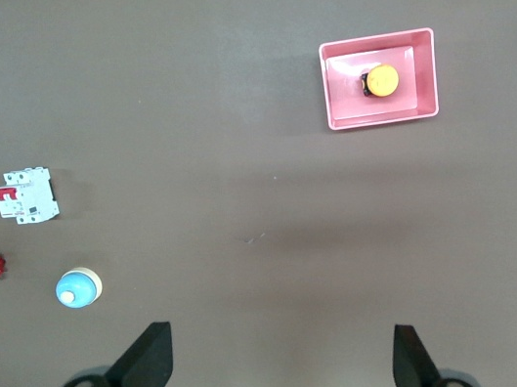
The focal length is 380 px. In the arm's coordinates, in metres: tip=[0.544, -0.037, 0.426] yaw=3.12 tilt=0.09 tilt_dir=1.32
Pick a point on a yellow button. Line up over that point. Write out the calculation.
Yellow button: at (383, 79)
Going straight down, the gripper lands at: (307, 179)
Gap right in the picture ≈ 0.098 m
Gap up in the picture ≈ 0.139 m
Picture right, in the arm's axes = (cos(yaw), sin(yaw)) = (cos(3.12), sin(3.12)) = (-1.000, 0.022)
Picture up, in the arm's axes = (-sin(yaw), cos(yaw)) = (-0.022, -1.000)
Move = gap right · picture right + gap up · picture up = 0.098 · (-1.000, 0.022) + 0.139 · (-0.022, -1.000) = (-0.101, -0.137) m
New position = tip + move = (0.544, -0.037) + (-0.101, -0.137) = (0.443, -0.174) m
Distance to move = √((-0.101)² + (-0.137)²) = 0.170 m
Lined up already (within 0.02 m)? 0.170 ≥ 0.02, so no
